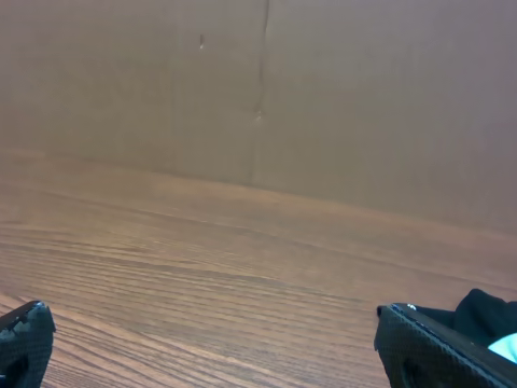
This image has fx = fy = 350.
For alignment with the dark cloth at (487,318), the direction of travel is right.
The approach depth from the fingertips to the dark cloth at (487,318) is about 18.6 cm.
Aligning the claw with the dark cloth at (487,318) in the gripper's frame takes 26.4 cm to the right and 18.0 cm down.
